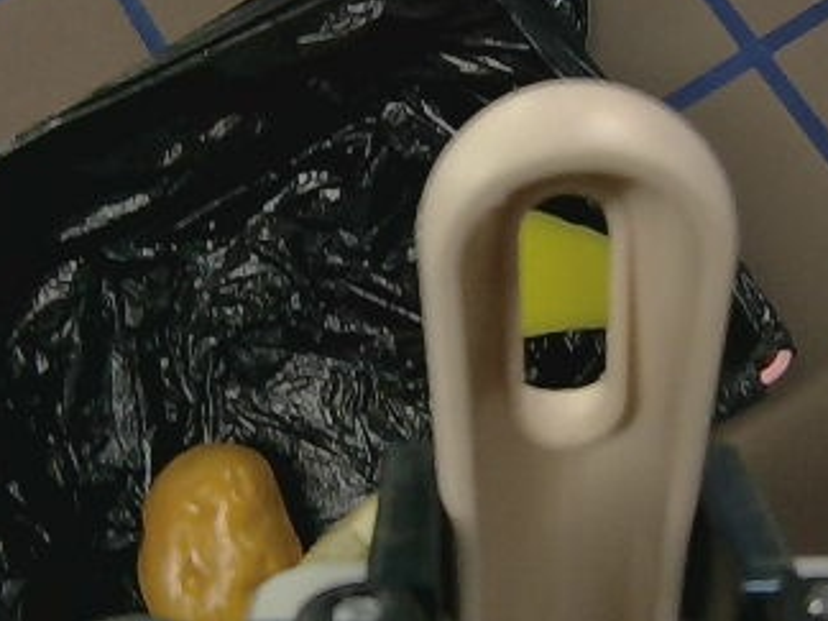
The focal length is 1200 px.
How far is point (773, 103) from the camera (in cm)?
55.6
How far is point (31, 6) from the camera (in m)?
0.597
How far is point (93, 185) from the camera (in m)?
0.505
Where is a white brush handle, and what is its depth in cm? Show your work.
Position in the image: (566, 484)
Edges: (438, 453), (701, 453)
Apparent size = 701 − 438 = 263 px
Physical size ≈ 3.0 cm
Distance from the camera = focal length × physical size / apparent size = 1200 × 3.0 / 263 = 13.7 cm
